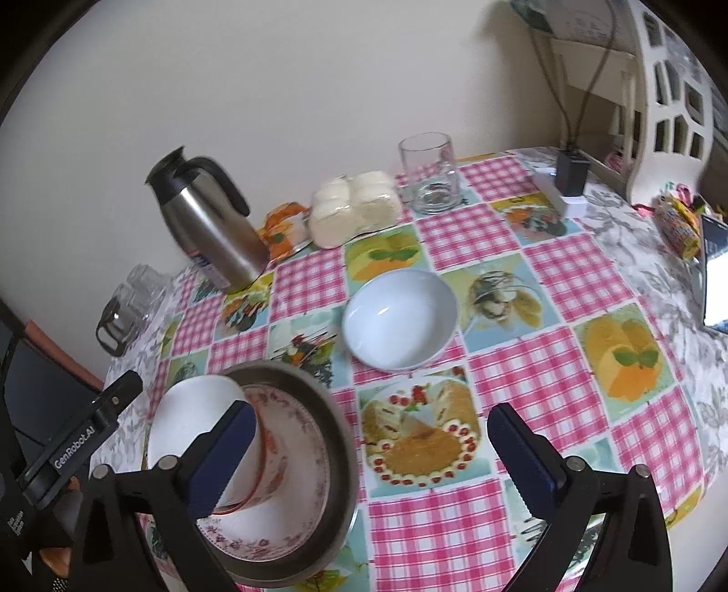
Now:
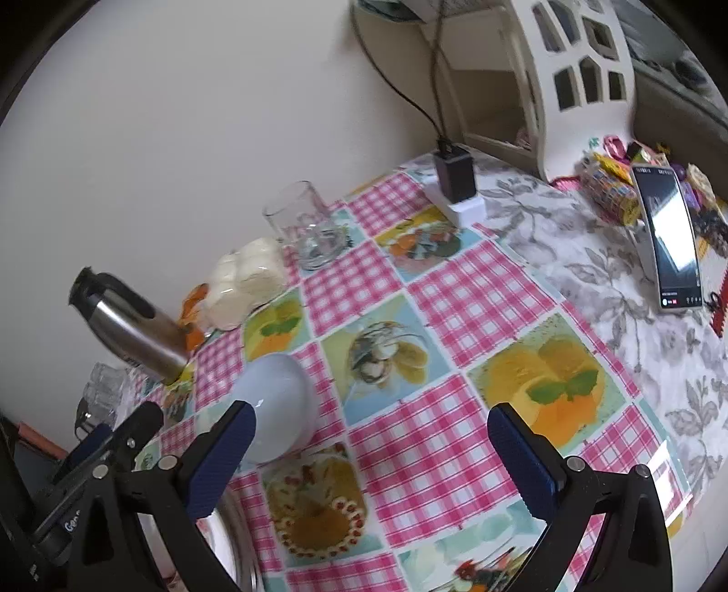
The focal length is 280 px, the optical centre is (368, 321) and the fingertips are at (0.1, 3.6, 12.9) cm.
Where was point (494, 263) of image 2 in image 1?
[592, 252]
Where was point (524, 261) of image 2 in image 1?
[613, 258]
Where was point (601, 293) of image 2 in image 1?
[664, 299]
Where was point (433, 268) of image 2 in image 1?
[545, 241]
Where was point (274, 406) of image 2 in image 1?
[396, 318]
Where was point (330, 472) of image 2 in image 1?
[446, 394]
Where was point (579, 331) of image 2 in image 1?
[648, 321]
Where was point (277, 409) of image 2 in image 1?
[398, 322]
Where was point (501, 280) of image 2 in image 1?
[597, 266]
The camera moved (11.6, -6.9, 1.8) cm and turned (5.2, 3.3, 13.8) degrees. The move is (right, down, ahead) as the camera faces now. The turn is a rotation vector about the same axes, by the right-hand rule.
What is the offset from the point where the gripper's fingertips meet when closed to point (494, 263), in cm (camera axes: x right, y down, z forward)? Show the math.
In image 1: (592, 252)
Lens distortion: too large to triangulate
Depth by eye ≈ 29.2 cm
Right of the camera ≈ 14.4 cm
Down from the camera ≈ -6.6 cm
Offset = (right, down, depth) − fingertips = (14.4, -6.6, 29.2) − (0.1, 3.6, 12.9) = (14.3, -10.2, 16.3) cm
Between the fingers? no
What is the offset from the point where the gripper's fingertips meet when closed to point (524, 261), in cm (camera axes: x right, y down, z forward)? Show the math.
In image 1: (613, 258)
Lens distortion: too large to triangulate
Depth by eye ≈ 27.6 cm
Right of the camera ≈ 17.6 cm
Down from the camera ≈ -6.7 cm
Offset = (right, down, depth) − fingertips = (17.6, -6.7, 27.6) − (0.1, 3.6, 12.9) = (17.5, -10.3, 14.7) cm
Between the fingers? no
